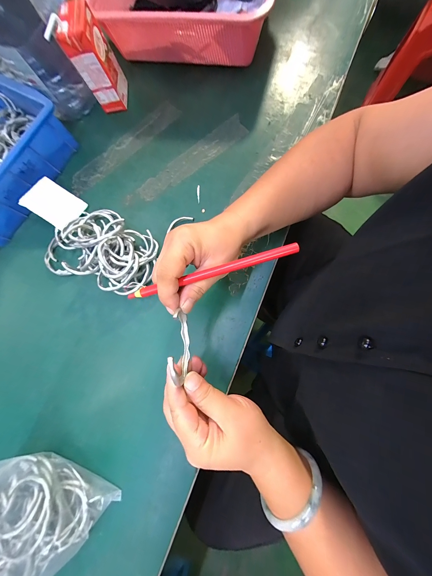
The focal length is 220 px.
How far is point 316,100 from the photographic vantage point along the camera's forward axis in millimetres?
347

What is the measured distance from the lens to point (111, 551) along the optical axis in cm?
26.8

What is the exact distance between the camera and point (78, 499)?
0.266 m

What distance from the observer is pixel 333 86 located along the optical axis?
1.132 ft

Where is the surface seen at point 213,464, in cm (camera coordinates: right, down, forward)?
(-0.2, 14.6, 18.3)

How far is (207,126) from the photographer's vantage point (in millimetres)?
366

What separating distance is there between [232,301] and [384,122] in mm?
255

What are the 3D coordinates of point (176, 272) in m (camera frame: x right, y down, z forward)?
(-0.035, -0.013, 0.194)

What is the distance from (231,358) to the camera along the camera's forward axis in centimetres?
28.9

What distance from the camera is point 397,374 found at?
146 millimetres

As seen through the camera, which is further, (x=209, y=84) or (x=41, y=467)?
(x=209, y=84)

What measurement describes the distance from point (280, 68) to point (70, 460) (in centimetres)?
65.7

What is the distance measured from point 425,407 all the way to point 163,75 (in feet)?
1.822

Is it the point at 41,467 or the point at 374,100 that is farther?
the point at 374,100

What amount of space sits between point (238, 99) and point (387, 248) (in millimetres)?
352

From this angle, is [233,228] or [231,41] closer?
[233,228]

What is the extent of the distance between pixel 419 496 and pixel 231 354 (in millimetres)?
193

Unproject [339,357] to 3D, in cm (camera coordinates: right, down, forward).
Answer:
(10.5, 6.0, 18.6)

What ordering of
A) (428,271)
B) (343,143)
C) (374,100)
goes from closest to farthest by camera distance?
(428,271)
(343,143)
(374,100)

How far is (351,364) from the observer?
0.173m

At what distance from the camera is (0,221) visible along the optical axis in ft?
1.147

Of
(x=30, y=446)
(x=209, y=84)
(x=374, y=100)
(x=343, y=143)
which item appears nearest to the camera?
(x=343, y=143)

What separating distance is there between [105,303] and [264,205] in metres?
0.262
